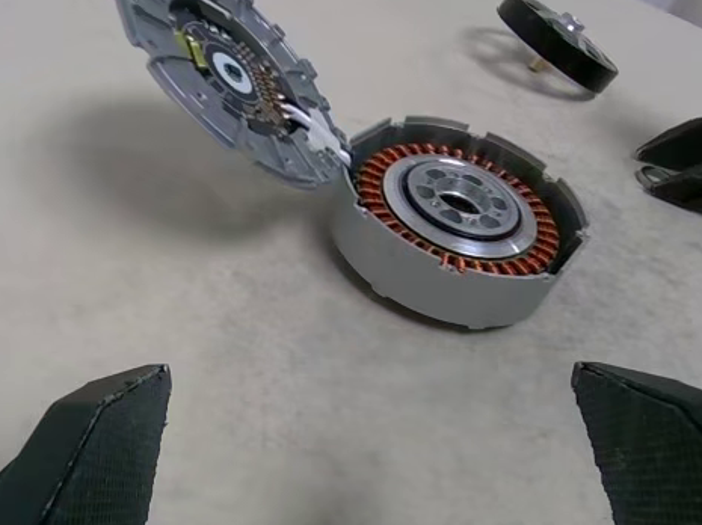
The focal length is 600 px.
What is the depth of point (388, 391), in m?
0.171
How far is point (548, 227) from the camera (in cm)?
21.0
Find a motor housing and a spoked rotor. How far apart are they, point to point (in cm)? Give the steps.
Motor housing: at (222, 76), depth ≈ 17.6 cm
Spoked rotor: at (465, 208), depth ≈ 20.7 cm
Offset in the image plane ≈ 8.7 cm
Depth offset = 20.7 − 17.6 = 3.1 cm
Distance = √(offset in the image plane² + depth offset²) = √(8.7² + 3.1²) = 9.2 cm
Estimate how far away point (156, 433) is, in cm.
9.7
